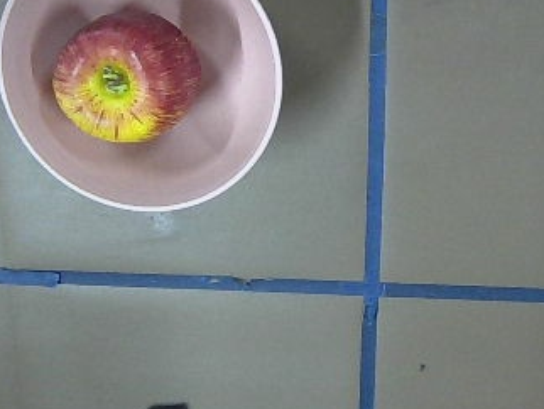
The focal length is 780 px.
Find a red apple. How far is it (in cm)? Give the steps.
Position in the image: (129, 71)
Edges: (77, 126), (176, 27)
Size in the image = sqrt((176 - 77)**2 + (126 - 27)**2) = 140 px
Actual size ~ 7.5 cm
Distance from the camera = focal length * actual size / size in the image = 780 * 7.5 / 140 = 41.8 cm
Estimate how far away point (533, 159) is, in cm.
47.7
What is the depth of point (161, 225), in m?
0.501
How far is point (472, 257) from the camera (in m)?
0.497
